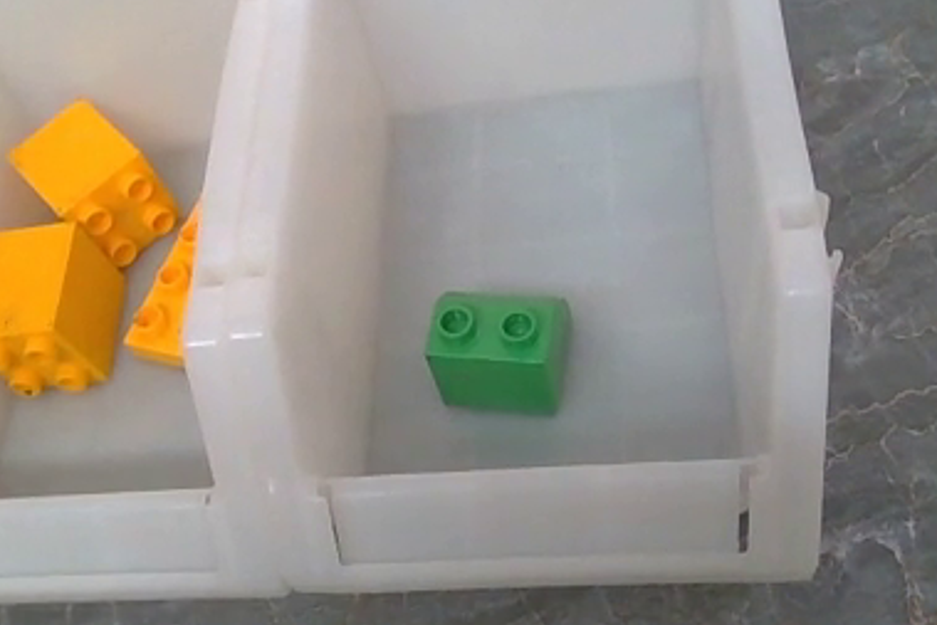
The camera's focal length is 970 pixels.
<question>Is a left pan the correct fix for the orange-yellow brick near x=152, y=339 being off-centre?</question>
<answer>yes</answer>
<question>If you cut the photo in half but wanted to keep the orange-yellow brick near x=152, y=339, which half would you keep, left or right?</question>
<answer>left</answer>
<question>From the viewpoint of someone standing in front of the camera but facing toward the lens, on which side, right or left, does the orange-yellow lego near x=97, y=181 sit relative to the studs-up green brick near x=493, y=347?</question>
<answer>right</answer>
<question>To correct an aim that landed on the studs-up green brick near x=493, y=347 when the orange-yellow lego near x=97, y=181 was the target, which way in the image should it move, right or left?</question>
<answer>left</answer>
